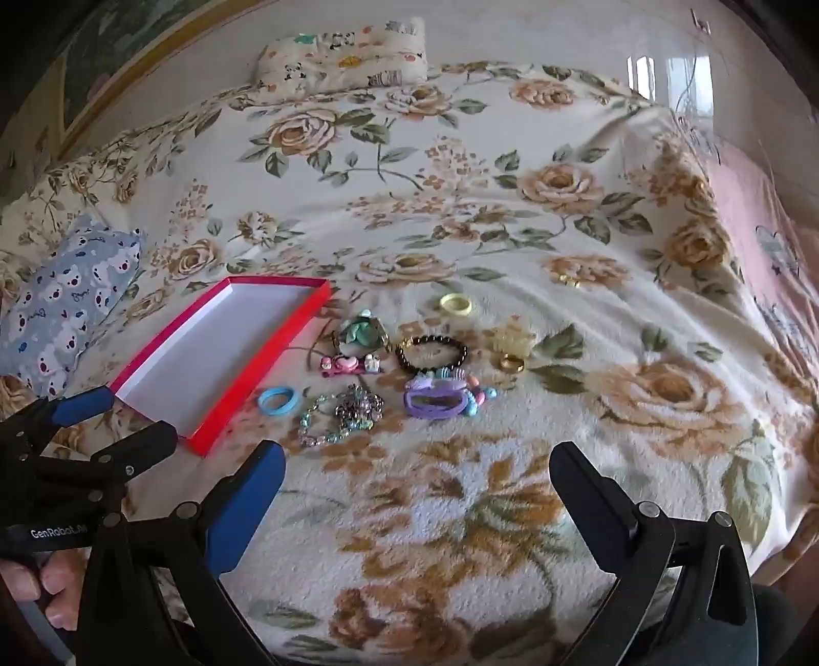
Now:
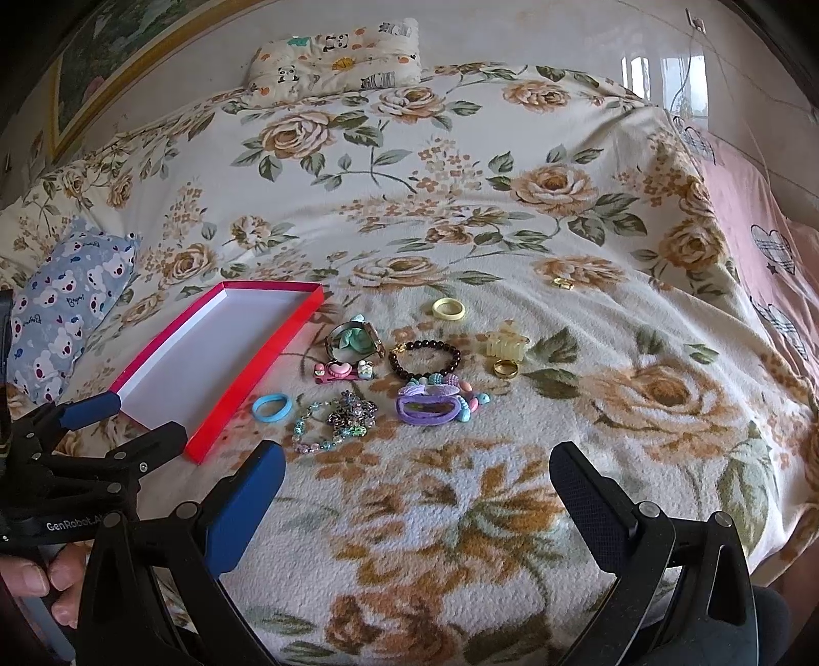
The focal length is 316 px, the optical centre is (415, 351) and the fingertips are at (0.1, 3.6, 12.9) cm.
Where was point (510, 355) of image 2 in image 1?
[516, 351]
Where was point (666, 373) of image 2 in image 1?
[671, 371]
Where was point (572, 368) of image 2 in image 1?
[578, 363]
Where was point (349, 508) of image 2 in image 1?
[356, 501]
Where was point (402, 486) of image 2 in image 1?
[408, 479]
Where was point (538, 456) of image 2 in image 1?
[544, 450]
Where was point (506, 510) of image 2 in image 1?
[513, 503]
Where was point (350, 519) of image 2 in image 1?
[357, 512]
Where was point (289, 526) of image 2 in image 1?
[295, 519]
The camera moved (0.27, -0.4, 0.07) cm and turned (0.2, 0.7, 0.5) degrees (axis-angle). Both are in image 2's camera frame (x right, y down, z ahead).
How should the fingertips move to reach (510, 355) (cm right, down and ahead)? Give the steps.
In image 1: (516, 351)
Lens distortion: small
Corrected for the turn = (516, 351) rotated by (-0.2, -0.7, -0.5) degrees = (512, 351)
Shift in y = 351 - 355 = -4 px, too small to triangulate
Estimated depth ≈ 27.6 cm
Right of the camera ≈ 8.5 cm
Down from the camera ≈ 0.4 cm
Offset = (right, down, depth) - fingertips = (8.5, 0.4, 27.6) - (0.1, 3.6, 12.9) = (8.4, -3.2, 14.7) cm
Between the fingers? no
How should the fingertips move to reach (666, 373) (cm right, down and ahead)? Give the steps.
In image 1: (671, 371)
Lens distortion: too large to triangulate
Estimated depth ≈ 23.6 cm
Right of the camera ≈ 24.5 cm
Down from the camera ≈ 2.2 cm
Offset = (right, down, depth) - fingertips = (24.5, 2.2, 23.6) - (0.1, 3.6, 12.9) = (24.4, -1.4, 10.7) cm
Between the fingers? no
